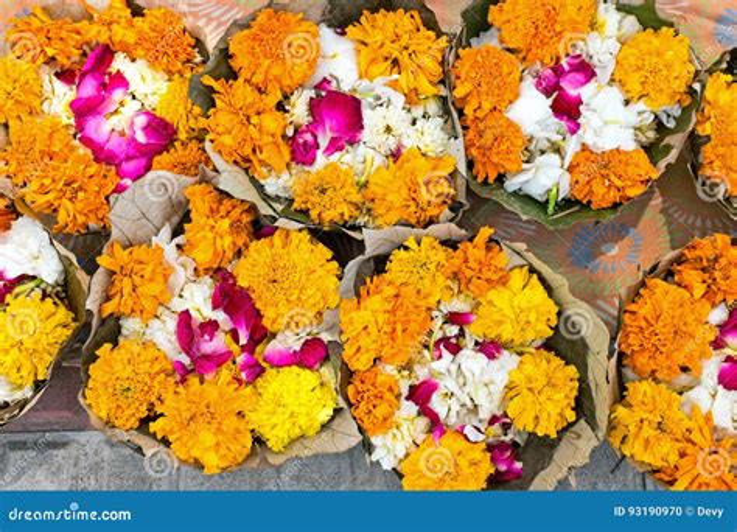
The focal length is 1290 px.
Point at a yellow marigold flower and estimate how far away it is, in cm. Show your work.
Location: (289, 279)
Edges: (251, 246), (328, 308)
Span in pixels = sqrt((328 - 251)^2 + (308 - 246)^2) = 99 px
Real span ≈ 6.0 cm
Depth = focal length * real span / span in pixels = 1290 * 6.0 / 99 = 78.2 cm
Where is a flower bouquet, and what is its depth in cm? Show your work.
Location: (216, 341)
Edges: (142, 232), (297, 453)
Span in pixels = sqrt((297 - 142)^2 + (453 - 232)^2) = 270 px
Real span ≈ 16.3 cm
Depth = focal length * real span / span in pixels = 1290 * 16.3 / 270 = 77.9 cm
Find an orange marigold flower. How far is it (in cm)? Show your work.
Location: (207, 422)
Edges: (167, 394), (249, 453)
Span in pixels = sqrt((249 - 167)^2 + (453 - 394)^2) = 101 px
Real span ≈ 6.0 cm
Depth = focal length * real span / span in pixels = 1290 * 6.0 / 101 = 76.6 cm
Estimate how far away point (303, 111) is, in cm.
79.3
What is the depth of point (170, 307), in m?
0.791
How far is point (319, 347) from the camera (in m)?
0.787
